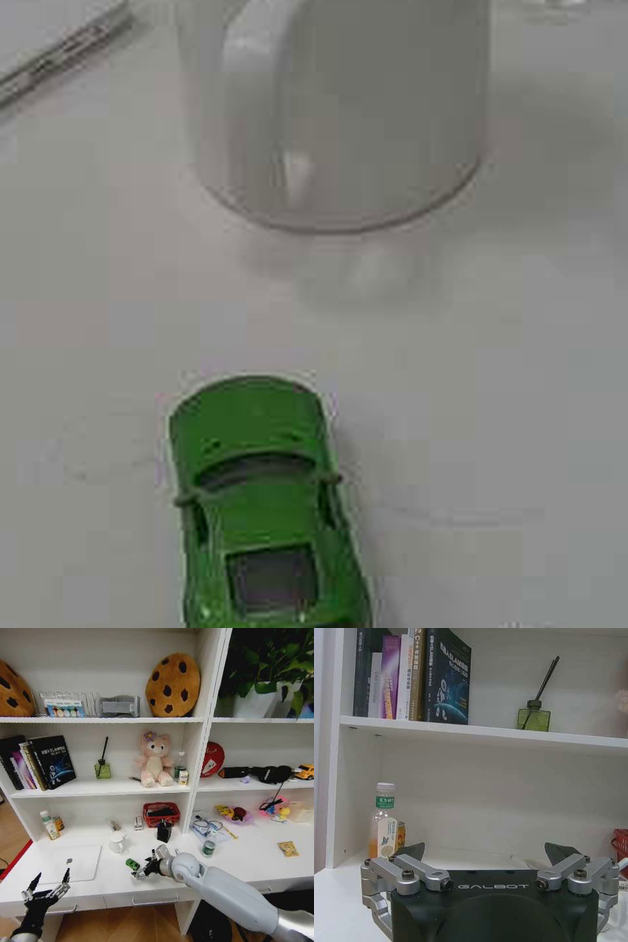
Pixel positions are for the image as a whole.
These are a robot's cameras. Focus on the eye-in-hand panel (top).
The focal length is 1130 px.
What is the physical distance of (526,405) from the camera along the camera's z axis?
0.933ft

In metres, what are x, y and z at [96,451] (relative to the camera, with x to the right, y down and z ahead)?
(-0.055, 0.035, 0.277)

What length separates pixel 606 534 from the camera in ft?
0.841

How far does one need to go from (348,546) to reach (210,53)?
0.472 ft

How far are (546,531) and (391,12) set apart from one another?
13.3 cm

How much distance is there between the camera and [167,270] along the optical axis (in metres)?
0.325

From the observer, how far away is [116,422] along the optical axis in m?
0.284

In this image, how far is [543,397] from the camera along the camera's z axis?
287 millimetres

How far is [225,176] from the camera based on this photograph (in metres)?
0.332

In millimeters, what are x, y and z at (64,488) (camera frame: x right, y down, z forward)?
(-61, 43, 269)

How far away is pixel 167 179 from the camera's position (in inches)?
14.06

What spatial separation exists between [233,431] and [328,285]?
0.242 ft

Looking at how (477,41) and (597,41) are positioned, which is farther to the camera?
(597,41)

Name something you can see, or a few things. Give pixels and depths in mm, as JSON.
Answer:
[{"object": "white ceramic mug", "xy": [331, 7], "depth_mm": 285}]

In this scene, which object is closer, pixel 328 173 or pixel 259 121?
pixel 259 121

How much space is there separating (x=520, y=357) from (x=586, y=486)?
0.043 metres

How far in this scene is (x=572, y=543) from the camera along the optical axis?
25.5 cm

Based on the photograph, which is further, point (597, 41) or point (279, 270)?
point (597, 41)
